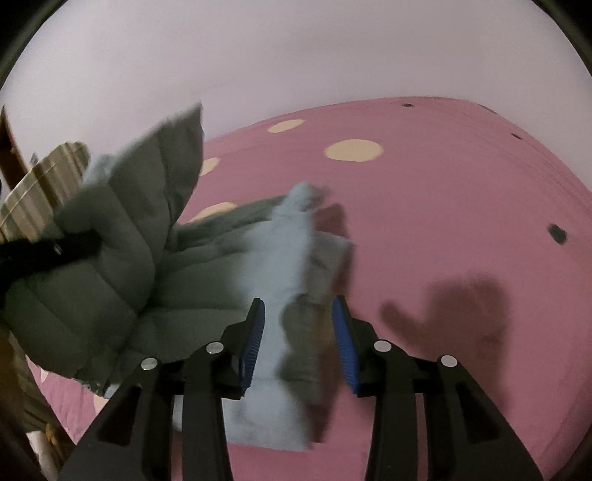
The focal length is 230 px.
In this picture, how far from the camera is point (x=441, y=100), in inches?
22.2 in
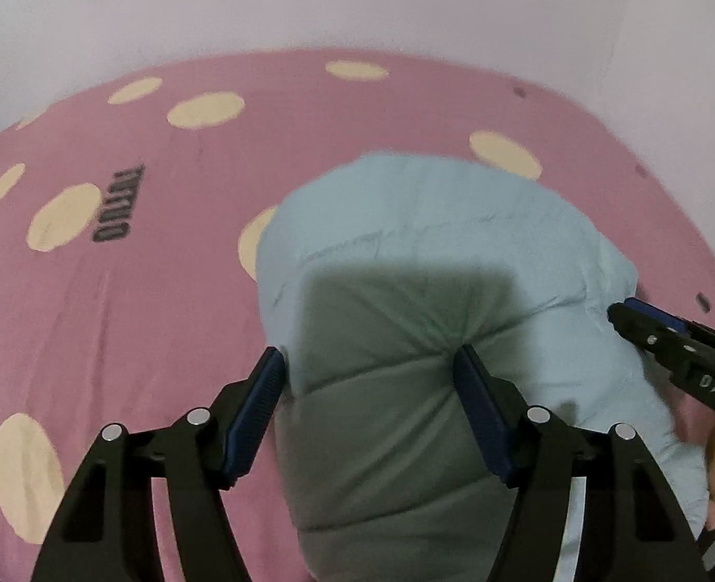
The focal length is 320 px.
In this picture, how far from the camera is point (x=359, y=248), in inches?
5.4 in
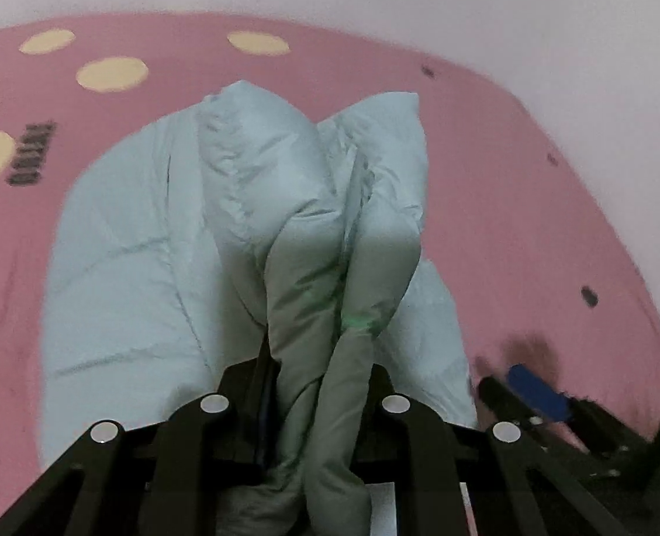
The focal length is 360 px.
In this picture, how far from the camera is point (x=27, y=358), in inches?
7.5 in
